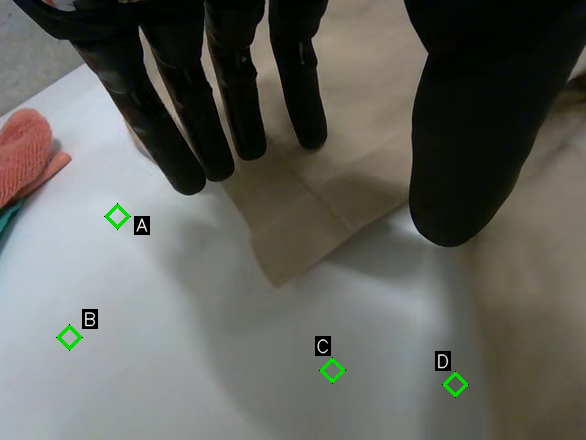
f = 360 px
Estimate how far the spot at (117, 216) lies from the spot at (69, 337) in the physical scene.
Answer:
Going straight from the spot at (69, 337) to the spot at (117, 216) covers 7.7cm.
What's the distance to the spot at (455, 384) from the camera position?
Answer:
Along the camera's viewing axis, the spot at (455, 384) is 10.4cm out.
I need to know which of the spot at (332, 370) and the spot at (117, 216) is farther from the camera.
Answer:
In terms of distance to the camera, between the spot at (332, 370) and the spot at (117, 216) the larger belongs to the spot at (117, 216).
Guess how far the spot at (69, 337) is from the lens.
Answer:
Measured from the camera, the spot at (69, 337) is 15.8cm away.
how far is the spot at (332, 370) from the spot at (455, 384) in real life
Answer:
A straight line from the spot at (455, 384) to the spot at (332, 370) would be 3.6cm long.
